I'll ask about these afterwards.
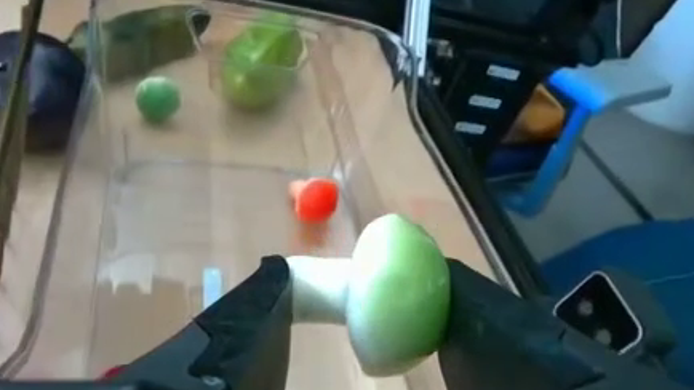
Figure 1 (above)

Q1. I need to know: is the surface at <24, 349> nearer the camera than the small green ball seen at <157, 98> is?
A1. Yep.

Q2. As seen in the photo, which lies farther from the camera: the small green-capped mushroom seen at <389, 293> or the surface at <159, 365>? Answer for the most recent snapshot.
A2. The small green-capped mushroom seen at <389, 293>.

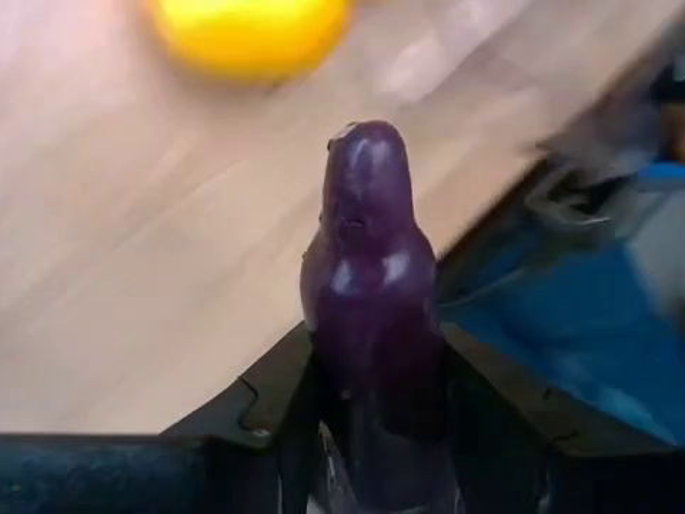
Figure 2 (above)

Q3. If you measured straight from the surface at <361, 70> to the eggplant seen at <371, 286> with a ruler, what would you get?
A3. Around 0.154 m.

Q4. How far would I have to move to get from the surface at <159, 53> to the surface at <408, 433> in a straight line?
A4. Around 0.148 m.

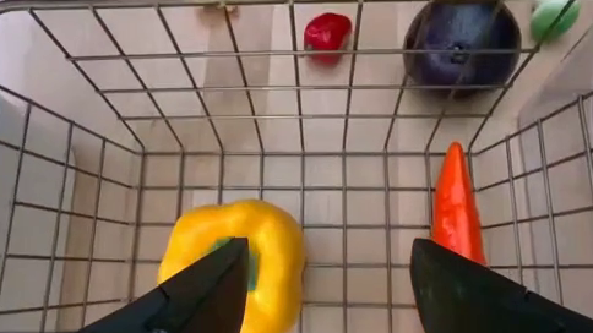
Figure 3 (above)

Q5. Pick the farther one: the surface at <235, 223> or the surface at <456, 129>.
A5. The surface at <456, 129>.

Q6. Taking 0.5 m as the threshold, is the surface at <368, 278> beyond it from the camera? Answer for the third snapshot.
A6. Nope.

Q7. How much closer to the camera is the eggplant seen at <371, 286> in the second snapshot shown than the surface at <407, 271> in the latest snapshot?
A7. 0.179 m.

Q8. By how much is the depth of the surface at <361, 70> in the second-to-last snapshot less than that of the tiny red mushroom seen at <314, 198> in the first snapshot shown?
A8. 0.105 m.

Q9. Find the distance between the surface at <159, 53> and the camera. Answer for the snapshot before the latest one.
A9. Around 0.158 m.

